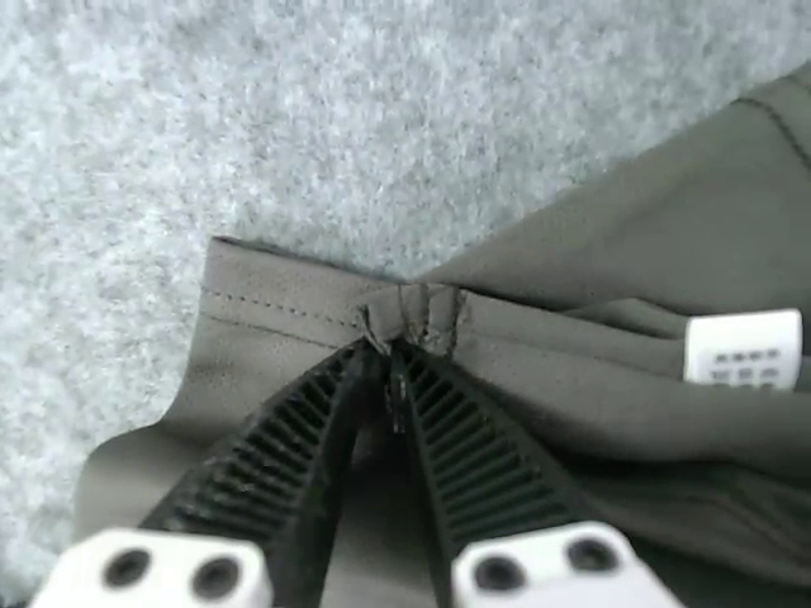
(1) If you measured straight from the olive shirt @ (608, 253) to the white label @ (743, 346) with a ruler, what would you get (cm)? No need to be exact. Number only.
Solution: 3
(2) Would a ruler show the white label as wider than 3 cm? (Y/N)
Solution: N.
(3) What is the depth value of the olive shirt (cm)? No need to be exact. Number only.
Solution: 12
